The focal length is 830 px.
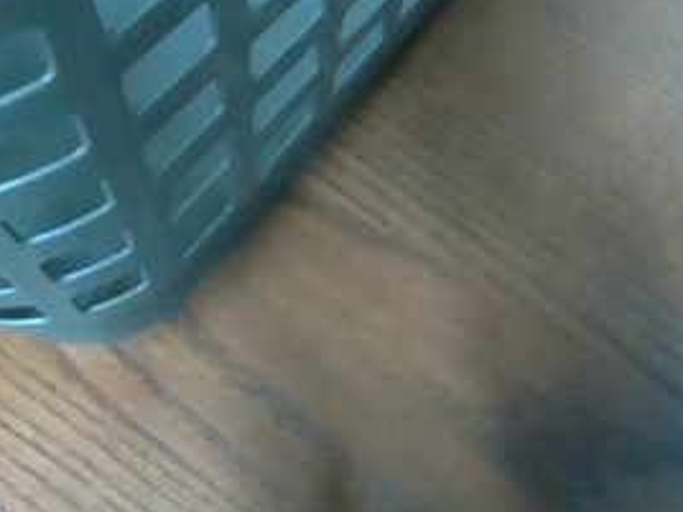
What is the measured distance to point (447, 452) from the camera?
0.24m

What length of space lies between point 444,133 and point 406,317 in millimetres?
70

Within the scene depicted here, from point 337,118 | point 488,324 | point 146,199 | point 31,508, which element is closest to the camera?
point 146,199

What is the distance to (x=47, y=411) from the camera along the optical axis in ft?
0.80

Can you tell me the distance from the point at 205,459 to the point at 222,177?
0.08 metres

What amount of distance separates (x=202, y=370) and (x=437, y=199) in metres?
0.09

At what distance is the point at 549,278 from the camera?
26.0cm

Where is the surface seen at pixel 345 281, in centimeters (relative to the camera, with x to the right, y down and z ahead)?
(0.2, 0.8, 26.0)

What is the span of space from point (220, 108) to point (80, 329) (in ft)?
0.27

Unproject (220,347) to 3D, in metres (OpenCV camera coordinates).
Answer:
(-0.036, 0.027, 0.250)

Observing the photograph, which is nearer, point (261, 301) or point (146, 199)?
point (146, 199)

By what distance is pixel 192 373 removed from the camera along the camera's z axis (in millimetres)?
247

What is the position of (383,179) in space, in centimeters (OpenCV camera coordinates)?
(1.4, -2.6, 27.7)

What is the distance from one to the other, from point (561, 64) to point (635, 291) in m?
0.09

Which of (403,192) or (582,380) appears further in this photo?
(403,192)

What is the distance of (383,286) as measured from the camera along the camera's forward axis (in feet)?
0.85

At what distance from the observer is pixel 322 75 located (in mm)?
229

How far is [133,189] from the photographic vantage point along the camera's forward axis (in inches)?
6.58

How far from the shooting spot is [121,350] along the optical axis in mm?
250

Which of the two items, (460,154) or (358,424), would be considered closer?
(358,424)

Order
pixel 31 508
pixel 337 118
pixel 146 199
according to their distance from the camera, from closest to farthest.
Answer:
1. pixel 146 199
2. pixel 31 508
3. pixel 337 118

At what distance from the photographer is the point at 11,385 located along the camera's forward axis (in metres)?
0.25

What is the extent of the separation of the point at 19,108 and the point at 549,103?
207 mm
